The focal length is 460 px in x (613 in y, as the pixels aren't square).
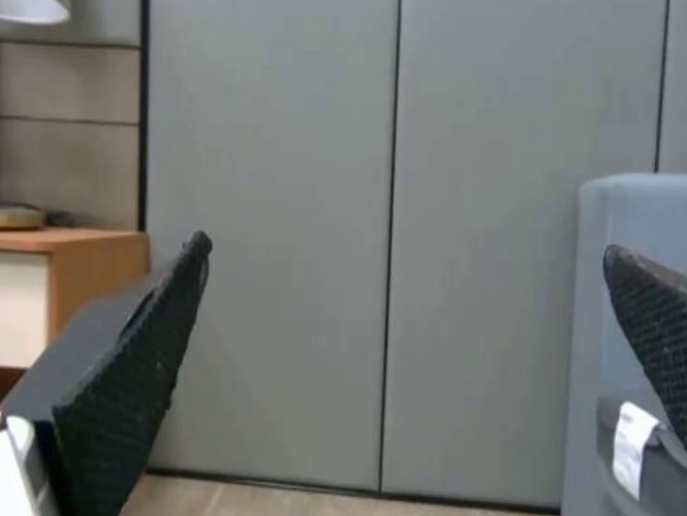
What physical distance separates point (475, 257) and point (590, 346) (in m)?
0.26

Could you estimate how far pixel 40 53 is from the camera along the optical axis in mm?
1050

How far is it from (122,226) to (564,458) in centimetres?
104.8

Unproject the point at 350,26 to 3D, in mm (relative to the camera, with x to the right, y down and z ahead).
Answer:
(15, -361, 967)

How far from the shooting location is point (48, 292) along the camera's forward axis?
0.75m

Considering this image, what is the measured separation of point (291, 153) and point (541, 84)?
1.745 ft

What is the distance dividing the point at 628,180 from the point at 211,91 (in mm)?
838

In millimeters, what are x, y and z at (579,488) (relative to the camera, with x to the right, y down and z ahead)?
(437, 321, 817)

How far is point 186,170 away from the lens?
3.376ft

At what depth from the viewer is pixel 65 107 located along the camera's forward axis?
41.43 inches

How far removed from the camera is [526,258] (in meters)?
0.95

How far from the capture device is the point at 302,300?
3.324 feet

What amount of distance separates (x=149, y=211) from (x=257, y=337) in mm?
317

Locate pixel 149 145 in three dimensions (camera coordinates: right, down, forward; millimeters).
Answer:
(-423, -183, 1036)

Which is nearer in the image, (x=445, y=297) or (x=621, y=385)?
(x=621, y=385)

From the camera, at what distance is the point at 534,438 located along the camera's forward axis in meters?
0.97

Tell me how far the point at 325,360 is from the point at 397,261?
227 millimetres

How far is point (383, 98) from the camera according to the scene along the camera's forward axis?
968mm

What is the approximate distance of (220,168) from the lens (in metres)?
1.02

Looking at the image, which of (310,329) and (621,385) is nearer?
(621,385)

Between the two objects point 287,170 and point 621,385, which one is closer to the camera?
point 621,385
